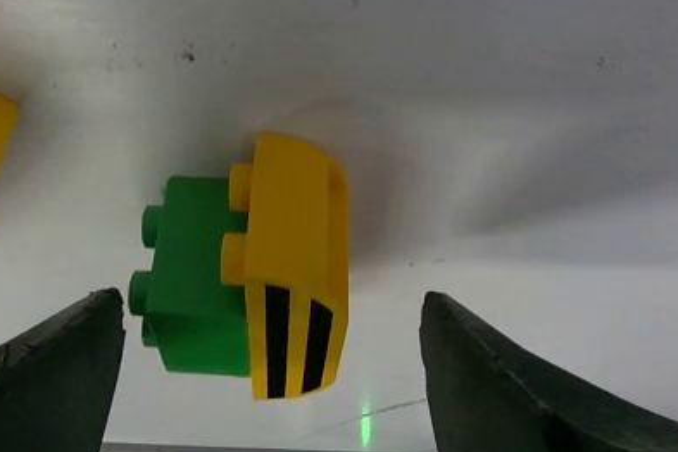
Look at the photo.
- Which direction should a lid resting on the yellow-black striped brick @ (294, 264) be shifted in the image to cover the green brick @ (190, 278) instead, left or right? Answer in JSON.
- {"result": "left"}
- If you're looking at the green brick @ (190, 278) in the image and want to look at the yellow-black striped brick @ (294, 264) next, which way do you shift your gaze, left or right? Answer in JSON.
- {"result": "right"}
